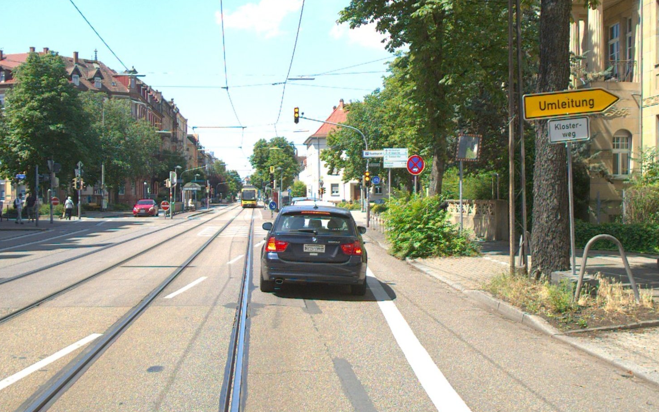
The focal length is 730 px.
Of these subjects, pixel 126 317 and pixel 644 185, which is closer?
pixel 126 317

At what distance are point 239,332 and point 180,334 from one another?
2.45 feet

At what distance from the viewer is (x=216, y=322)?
915 centimetres

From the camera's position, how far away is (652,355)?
26.2ft

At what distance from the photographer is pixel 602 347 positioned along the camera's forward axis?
8.45m

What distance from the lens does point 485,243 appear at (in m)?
25.1

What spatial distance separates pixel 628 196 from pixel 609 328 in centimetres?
1717

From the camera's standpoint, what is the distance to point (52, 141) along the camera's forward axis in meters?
60.2

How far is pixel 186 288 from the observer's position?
1247 centimetres

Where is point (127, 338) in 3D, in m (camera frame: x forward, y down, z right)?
(8.04, 1.41, -2.26)

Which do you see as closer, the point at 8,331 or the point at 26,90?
the point at 8,331

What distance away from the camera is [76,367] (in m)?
6.61

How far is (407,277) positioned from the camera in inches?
616

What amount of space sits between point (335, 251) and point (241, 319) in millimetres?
2284

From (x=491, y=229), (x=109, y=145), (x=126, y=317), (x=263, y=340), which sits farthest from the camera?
(x=109, y=145)

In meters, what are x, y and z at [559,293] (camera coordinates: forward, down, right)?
(10.22, 1.16, 3.18)

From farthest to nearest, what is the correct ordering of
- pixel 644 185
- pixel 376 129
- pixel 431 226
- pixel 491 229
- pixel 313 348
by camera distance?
pixel 376 129, pixel 491 229, pixel 644 185, pixel 431 226, pixel 313 348

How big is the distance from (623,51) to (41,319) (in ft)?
87.6

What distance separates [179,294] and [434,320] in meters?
4.26

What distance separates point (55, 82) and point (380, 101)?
2774cm

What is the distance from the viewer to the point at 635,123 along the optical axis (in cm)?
2825

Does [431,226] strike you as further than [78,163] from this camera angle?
No

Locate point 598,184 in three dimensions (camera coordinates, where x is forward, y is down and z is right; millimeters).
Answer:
(28081, -793, 10213)
